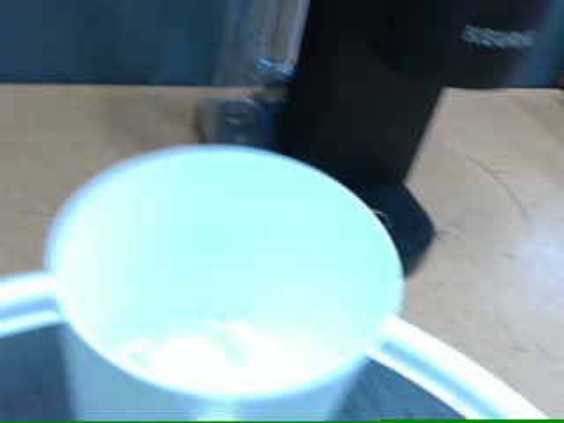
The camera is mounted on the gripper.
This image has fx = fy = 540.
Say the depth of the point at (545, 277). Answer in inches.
21.4 inches
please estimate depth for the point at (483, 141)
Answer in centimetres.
75.5 centimetres
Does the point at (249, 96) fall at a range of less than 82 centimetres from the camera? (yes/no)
Yes
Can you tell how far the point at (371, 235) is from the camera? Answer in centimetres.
13.1 centimetres
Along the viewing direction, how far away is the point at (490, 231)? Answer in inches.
23.1 inches
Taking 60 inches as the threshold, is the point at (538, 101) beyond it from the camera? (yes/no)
No
